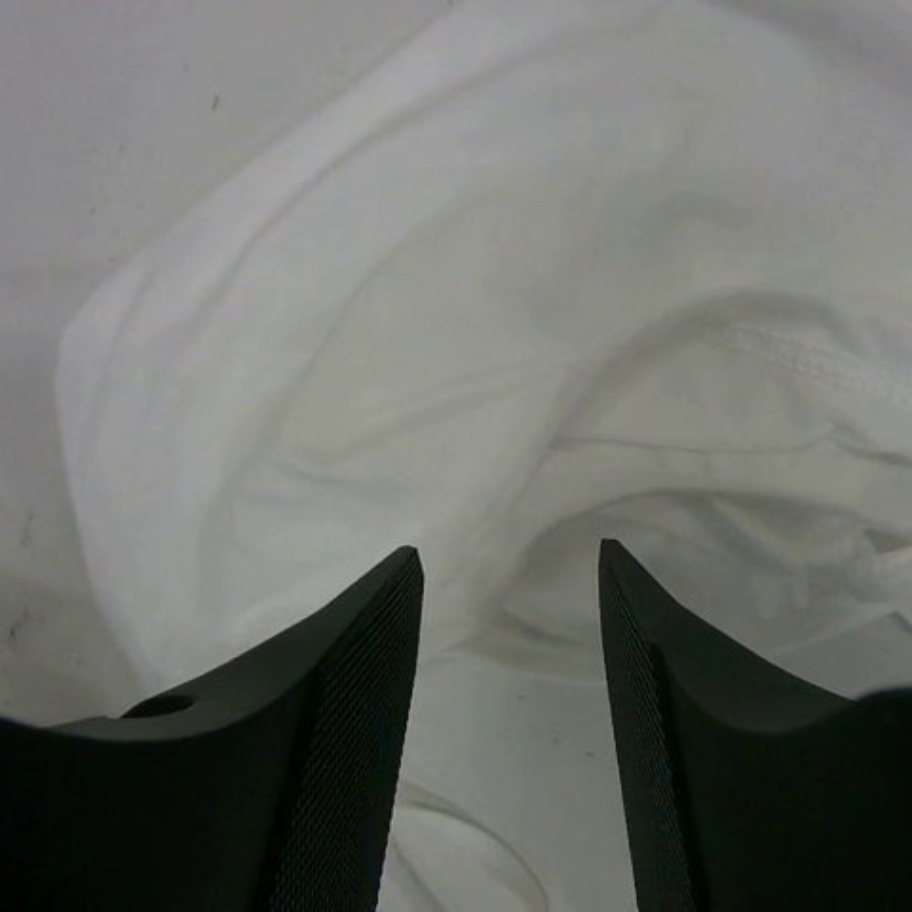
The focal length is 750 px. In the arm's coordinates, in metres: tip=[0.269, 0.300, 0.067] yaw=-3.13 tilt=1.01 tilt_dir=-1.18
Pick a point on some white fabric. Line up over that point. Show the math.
White fabric: at (679, 280)
Where the gripper would land: (609, 542)
Error right in the picture ≈ 0.020 m
Error up in the picture ≈ 0.063 m
Picture right, in the arm's axes = (cos(yaw), sin(yaw)) = (cos(-3.13), sin(-3.13)) = (-1.000, -0.012)
Picture up, in the arm's axes = (-sin(yaw), cos(yaw)) = (0.012, -1.000)
Move = error right × picture right + error up × picture up = 0.020 × (-1.000, -0.012) + 0.063 × (0.012, -1.000) = (-0.019, -0.063) m
Goal = tip + move = (0.269, 0.300) + (-0.019, -0.063) = (0.250, 0.237) m
Length of the move = √((-0.019)² + (-0.063)²) = 0.066 m
Lined up before the move (within 0.02 m)? 0.066 ≥ 0.02, so no
